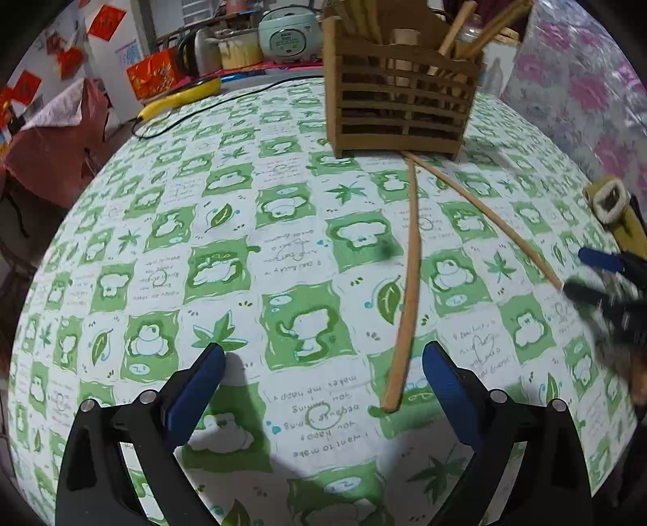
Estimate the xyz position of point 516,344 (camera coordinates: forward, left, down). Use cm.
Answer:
(11.4, -11.6, 4.2)

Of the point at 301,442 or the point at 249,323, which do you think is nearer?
the point at 301,442

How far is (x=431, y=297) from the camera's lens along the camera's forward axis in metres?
0.13

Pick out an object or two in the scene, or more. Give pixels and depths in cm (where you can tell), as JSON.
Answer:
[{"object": "green-patterned tablecloth", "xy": [227, 251], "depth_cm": 15.0}, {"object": "slatted wooden utensil holder", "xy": [400, 109], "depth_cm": 17.9}, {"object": "yellow fleece-lined glove", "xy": [610, 202]}, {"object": "black cord", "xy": [214, 105]}, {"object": "rice cooker", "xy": [289, 36]}]

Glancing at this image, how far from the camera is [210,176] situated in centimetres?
20.1

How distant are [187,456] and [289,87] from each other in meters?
0.54

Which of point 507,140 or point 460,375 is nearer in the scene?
point 460,375

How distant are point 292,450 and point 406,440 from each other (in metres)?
0.05

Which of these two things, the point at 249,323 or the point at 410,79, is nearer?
the point at 249,323

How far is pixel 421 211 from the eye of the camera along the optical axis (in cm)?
17.4

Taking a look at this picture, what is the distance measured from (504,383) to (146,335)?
20.5 centimetres

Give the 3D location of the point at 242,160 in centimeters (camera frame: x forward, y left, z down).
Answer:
(21.4, 8.0, -11.2)

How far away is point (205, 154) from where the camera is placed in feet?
0.75

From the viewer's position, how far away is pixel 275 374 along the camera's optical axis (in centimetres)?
10.9

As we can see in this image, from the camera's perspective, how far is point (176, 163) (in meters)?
0.23

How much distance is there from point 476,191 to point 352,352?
7.55 inches

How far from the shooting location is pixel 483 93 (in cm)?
47.8

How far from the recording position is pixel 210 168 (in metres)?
0.21
